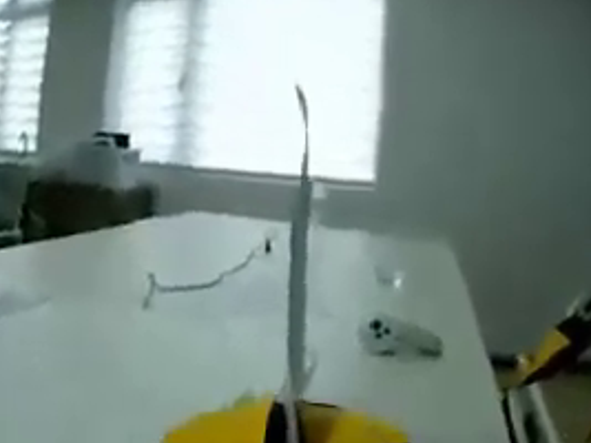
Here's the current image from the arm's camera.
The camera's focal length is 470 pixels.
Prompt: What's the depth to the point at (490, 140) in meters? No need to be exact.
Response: It's 2.3 m away.

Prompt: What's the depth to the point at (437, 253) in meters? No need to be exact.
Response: It's 1.5 m away.

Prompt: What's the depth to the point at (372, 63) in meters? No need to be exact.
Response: It's 2.4 m away.

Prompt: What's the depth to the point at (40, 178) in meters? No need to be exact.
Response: It's 2.5 m away.

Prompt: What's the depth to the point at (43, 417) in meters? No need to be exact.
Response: It's 0.2 m away.

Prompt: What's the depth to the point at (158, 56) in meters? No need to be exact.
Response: It's 2.7 m away.

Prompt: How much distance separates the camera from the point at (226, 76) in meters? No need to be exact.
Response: Depth: 2.6 m.

